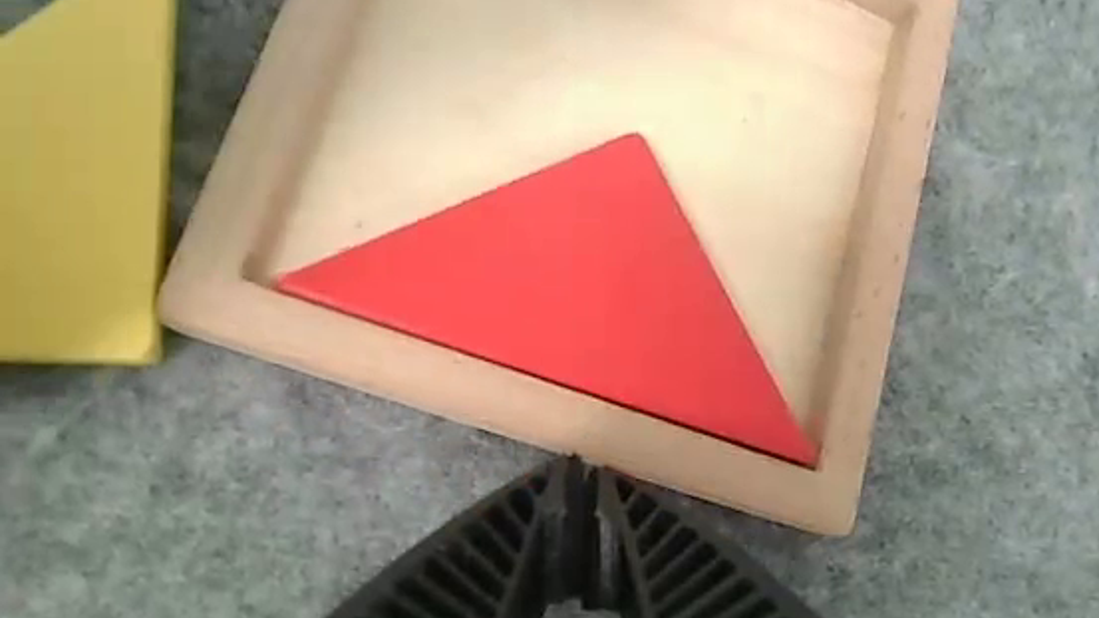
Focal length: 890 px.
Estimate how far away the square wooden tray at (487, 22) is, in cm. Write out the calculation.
Physical size ≈ 12.7 cm
Opposite edges: (269, 43), (908, 244)
Size in the image = √((908 − 269)² + (244 − 43)²) = 670 px
Distance = focal length × physical size ÷ size in the image = 890 × 12.7 ÷ 670 = 16.9 cm
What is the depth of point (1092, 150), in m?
0.212
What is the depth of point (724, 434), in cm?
16.3
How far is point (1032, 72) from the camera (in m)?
0.210
